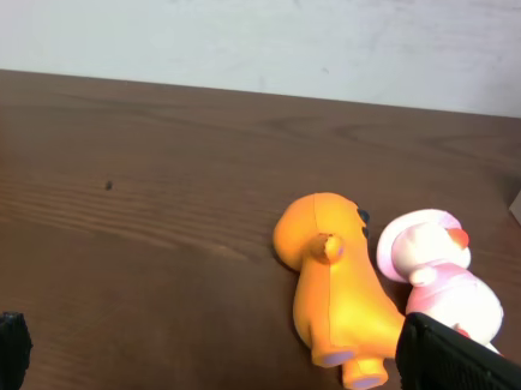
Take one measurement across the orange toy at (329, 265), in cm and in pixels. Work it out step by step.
Actual size ≈ 13.1 cm
Endpoints: (305, 197), (372, 386)
Size in pixels = √((372 - 305)² + (386 - 197)²) = 201 px
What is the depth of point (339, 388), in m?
0.241
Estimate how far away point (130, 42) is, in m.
0.600
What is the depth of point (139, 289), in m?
0.299
